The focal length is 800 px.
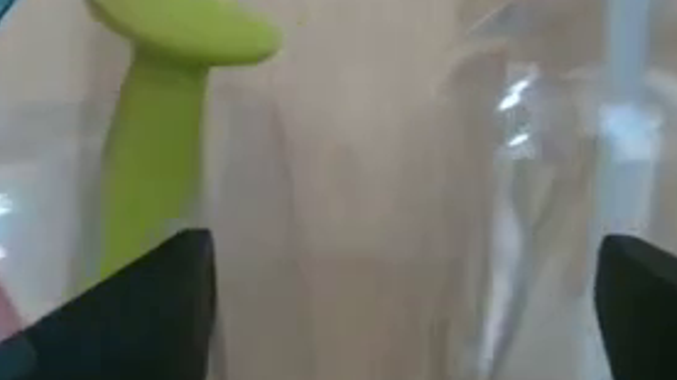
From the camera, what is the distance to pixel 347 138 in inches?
8.67

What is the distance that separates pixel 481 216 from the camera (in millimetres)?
210

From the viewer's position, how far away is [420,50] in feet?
0.713

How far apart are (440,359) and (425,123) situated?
6.3 centimetres

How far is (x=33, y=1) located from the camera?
24.6 centimetres

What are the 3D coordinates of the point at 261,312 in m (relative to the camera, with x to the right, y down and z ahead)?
(-0.021, 0.034, 0.221)

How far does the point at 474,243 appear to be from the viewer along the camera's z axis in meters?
0.210

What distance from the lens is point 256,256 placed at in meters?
0.224

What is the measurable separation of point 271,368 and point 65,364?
0.509 feet

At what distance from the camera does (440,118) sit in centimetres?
21.4

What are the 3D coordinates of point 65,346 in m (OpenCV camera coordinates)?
(-0.024, 0.014, 0.070)

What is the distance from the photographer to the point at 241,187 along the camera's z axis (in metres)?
0.226

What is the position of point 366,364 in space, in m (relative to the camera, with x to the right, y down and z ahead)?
(0.008, 0.046, 0.214)

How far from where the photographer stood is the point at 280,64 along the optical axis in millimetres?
226
